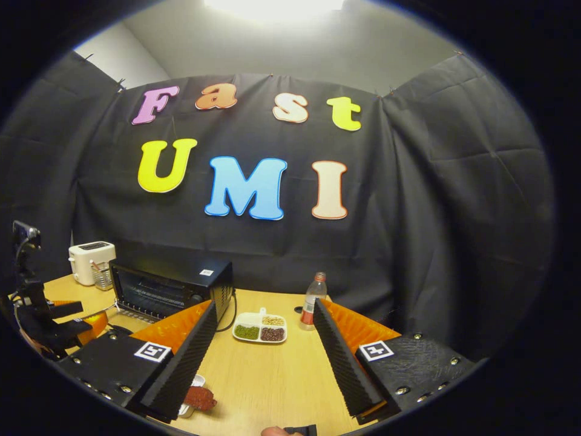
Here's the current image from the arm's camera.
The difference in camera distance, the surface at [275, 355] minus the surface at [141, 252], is -15.9 centimetres.
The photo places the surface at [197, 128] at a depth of 82.8 centimetres.
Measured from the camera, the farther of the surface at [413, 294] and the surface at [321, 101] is the surface at [321, 101].
